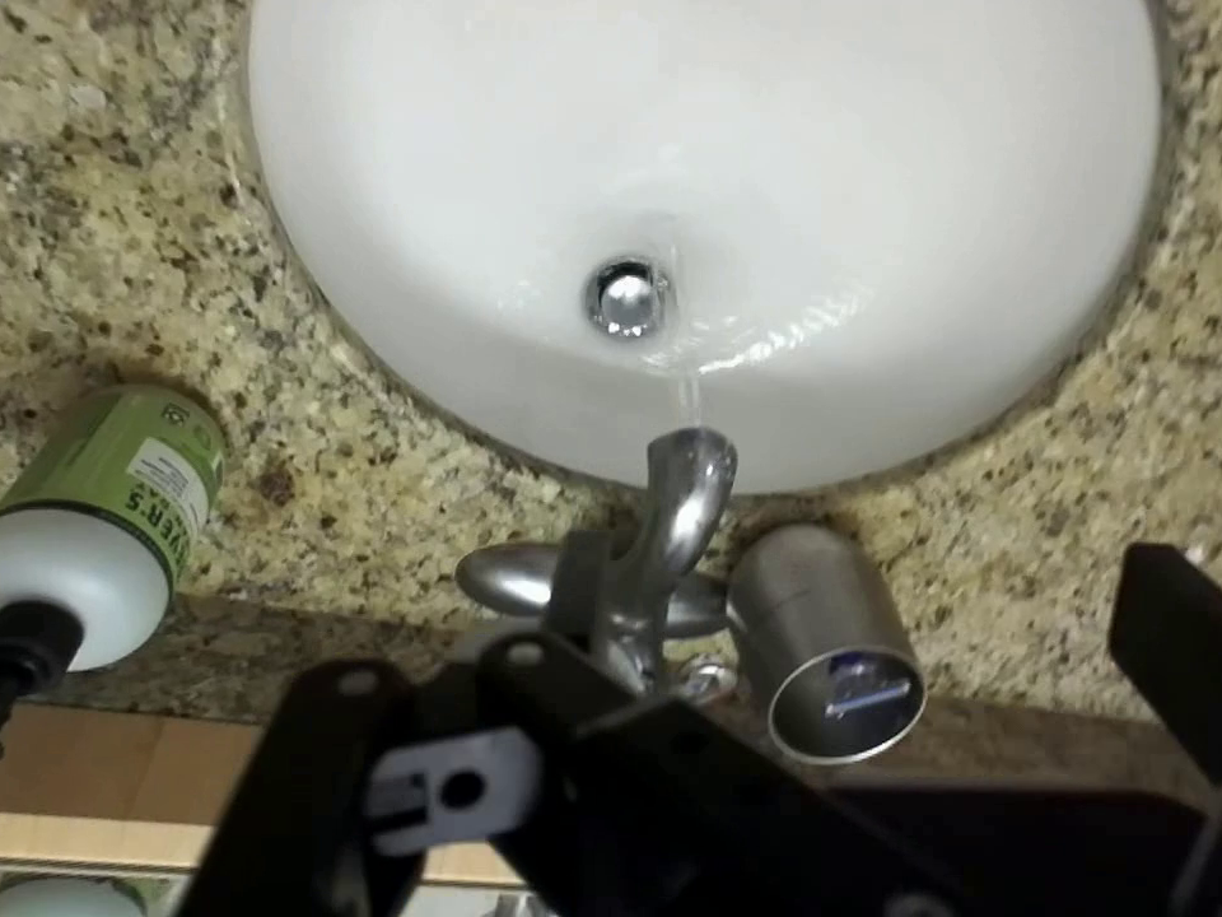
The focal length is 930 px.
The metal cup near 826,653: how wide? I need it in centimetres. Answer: I'd estimate 8.1 centimetres.
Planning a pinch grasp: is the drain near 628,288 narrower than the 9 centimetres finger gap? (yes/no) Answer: Yes
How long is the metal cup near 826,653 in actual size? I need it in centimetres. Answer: It's 12.3 centimetres long.
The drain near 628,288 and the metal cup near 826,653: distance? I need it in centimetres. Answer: I get 19.5 centimetres.
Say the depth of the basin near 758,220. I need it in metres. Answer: It's roughly 0.434 metres from the lens.
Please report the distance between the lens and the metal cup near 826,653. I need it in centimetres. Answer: Looks like 42.6 centimetres.
